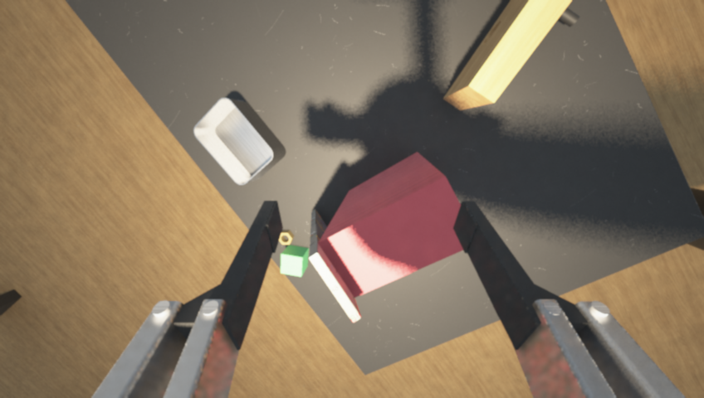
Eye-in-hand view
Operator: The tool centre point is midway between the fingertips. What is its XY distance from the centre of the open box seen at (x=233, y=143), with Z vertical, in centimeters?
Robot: 18.4
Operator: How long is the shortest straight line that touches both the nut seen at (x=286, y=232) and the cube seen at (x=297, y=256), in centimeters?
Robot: 0.4
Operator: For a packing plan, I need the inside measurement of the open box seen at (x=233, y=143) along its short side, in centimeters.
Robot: 6.6
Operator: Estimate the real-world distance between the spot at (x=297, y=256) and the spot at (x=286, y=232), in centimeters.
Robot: 4.1
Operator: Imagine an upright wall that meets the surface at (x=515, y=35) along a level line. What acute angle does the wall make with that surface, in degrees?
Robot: 90
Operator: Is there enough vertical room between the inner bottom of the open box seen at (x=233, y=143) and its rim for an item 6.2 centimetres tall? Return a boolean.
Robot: False
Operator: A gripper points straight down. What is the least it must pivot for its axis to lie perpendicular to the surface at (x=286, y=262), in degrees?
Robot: 0
